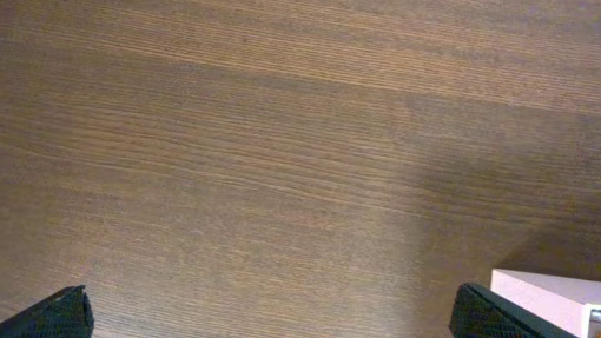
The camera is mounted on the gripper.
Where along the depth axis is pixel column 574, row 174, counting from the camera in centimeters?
Its depth is about 33.4 centimetres.
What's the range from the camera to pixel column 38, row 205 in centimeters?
33.9 centimetres, roughly.
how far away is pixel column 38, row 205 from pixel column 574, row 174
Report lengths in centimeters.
The distance is about 47.5 centimetres.
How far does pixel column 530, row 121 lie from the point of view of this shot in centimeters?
It's 33.8 centimetres away.
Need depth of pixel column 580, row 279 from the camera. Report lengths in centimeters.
The depth is 32.7 centimetres.
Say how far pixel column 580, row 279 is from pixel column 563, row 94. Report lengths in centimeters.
That's roughly 15.5 centimetres.
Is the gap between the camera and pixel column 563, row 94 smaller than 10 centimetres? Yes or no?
No.
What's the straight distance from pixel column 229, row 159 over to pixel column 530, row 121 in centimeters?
Somewhere around 26.2 centimetres.
